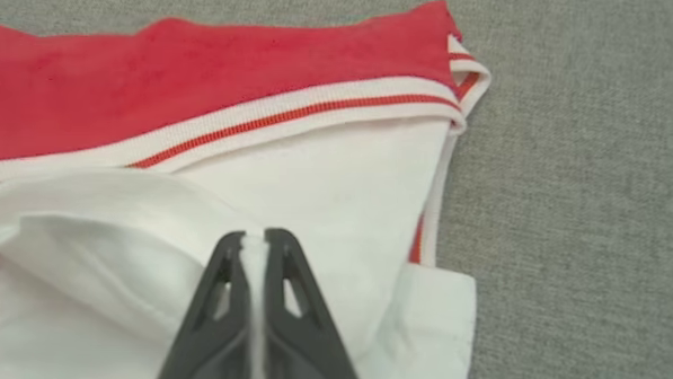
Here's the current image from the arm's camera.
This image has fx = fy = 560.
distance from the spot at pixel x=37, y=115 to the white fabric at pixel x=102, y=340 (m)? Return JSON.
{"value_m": 0.081}
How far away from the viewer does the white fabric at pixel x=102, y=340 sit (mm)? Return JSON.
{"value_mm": 132}
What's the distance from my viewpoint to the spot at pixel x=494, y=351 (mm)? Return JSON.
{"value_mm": 150}
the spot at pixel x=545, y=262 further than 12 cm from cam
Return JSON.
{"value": true}
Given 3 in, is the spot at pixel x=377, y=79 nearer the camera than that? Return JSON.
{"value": false}
